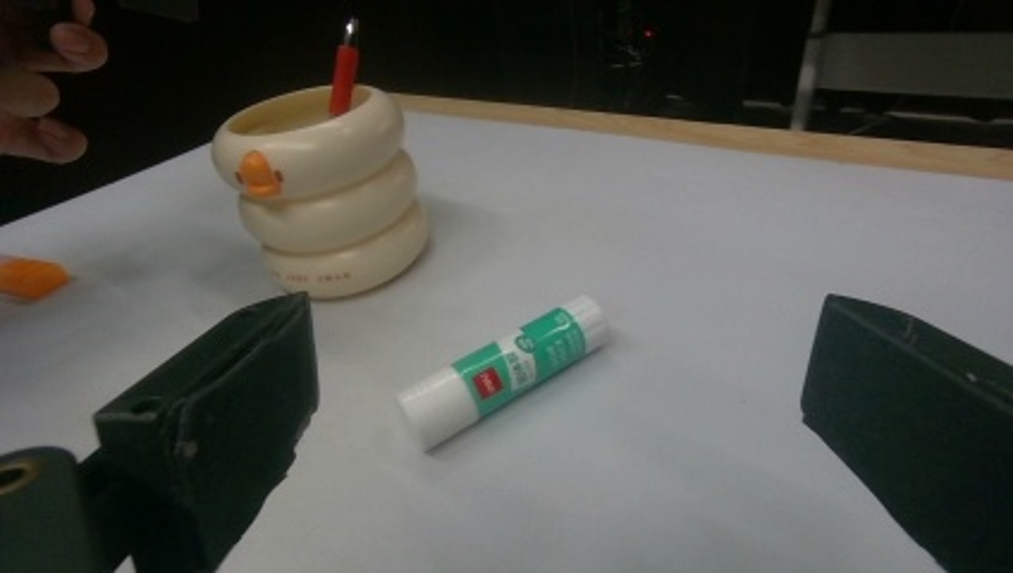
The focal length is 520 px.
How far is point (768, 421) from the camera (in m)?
0.200
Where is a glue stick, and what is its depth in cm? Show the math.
Pixel: (476, 385)
Edges: (412, 422), (600, 312)
Apparent span = sqrt((600 - 412)^2 + (422 - 312)^2) = 218 px
Physical span ≈ 9.3 cm
Distance from the camera = focal length * physical span / apparent span = 520 * 9.3 / 218 = 22.2 cm
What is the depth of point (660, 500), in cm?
18.1
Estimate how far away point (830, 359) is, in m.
0.078
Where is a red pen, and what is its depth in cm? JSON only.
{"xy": [347, 63], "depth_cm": 29.1}
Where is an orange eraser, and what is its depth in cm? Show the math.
Pixel: (32, 278)
Edges: (32, 299), (35, 261)
Apparent span = sqrt((35 - 32)^2 + (299 - 261)^2) = 38 px
Physical span ≈ 2.7 cm
Distance from the camera = focal length * physical span / apparent span = 520 * 2.7 / 38 = 36.9 cm
